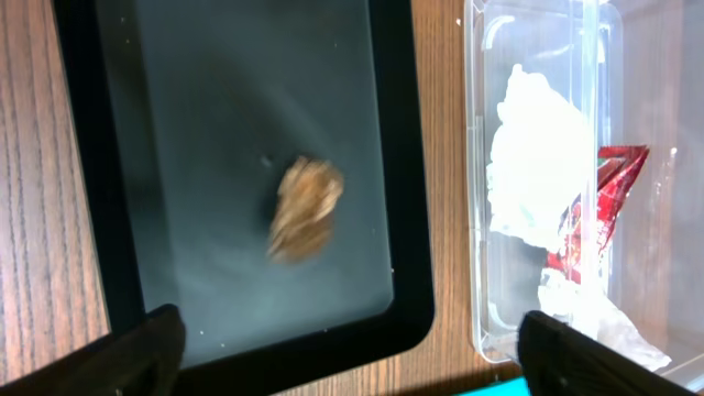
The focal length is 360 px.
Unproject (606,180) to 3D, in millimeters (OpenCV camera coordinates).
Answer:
(225, -16, 314)

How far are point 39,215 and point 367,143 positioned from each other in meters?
0.20

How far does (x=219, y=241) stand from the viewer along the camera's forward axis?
223 mm

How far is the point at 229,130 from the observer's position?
22.3 centimetres

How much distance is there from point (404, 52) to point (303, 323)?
0.20 m

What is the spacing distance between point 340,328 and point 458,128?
0.18 metres

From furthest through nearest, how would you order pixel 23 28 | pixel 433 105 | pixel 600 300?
pixel 600 300 > pixel 433 105 > pixel 23 28

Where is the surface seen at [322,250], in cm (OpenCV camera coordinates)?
(-2.1, 3.6, 25.1)

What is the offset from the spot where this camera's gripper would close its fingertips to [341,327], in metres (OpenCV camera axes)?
(-0.008, 0.059, 0.163)

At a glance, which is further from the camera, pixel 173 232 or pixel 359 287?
pixel 359 287

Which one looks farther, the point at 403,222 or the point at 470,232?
the point at 470,232

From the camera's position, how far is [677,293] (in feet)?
1.02

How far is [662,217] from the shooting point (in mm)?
321

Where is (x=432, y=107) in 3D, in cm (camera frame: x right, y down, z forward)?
(6.3, -7.3, 28.4)

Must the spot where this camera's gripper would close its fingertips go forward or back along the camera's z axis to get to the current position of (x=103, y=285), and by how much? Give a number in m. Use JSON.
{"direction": "forward", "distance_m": 0.070}

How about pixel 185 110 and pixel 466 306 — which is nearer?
pixel 185 110

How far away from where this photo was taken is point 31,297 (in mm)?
191

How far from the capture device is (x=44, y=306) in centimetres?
19.3

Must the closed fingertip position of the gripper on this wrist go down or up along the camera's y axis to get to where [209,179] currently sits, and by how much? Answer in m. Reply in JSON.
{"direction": "up", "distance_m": 0.046}

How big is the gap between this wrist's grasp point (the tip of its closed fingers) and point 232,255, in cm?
15.2

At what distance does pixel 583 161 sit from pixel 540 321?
0.874 ft

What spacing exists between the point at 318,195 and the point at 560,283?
23.0 cm

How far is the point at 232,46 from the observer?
0.22 metres

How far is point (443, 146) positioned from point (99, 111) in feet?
0.76

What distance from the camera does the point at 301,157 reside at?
0.24 metres

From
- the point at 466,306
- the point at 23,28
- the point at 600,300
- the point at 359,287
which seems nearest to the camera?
the point at 23,28

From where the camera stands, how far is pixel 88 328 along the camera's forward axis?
201mm
